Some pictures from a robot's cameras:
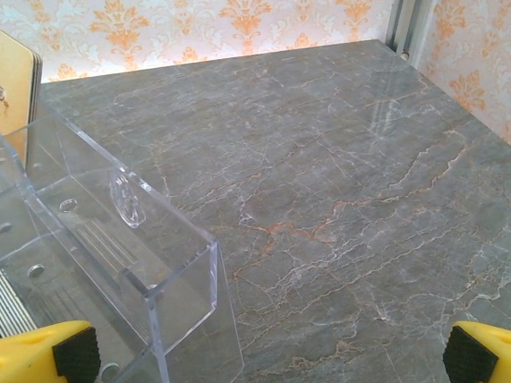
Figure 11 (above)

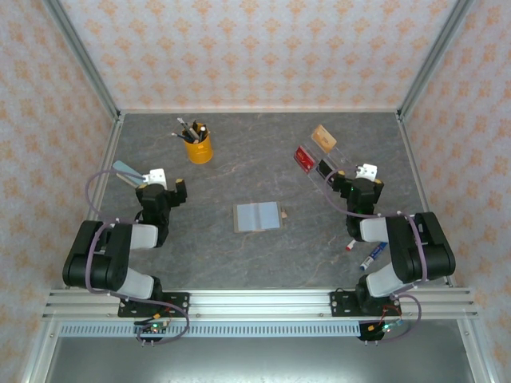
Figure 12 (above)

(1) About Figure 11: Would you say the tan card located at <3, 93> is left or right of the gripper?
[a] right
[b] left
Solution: [b]
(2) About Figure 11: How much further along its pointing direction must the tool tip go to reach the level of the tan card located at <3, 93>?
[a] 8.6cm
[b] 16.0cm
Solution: [a]
